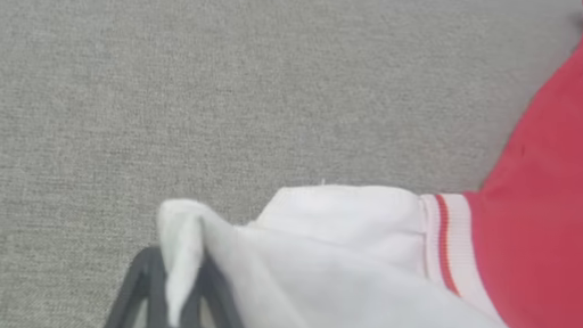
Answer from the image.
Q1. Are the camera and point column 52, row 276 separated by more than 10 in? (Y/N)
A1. N.

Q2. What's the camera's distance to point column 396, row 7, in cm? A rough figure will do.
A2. Roughly 36 cm.

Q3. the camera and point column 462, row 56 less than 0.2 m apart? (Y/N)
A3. N.

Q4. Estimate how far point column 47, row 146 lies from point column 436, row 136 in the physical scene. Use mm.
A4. Roughly 168 mm.

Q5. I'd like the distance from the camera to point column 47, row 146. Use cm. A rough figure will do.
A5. Roughly 20 cm.

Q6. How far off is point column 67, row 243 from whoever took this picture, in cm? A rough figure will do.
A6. Roughly 18 cm.

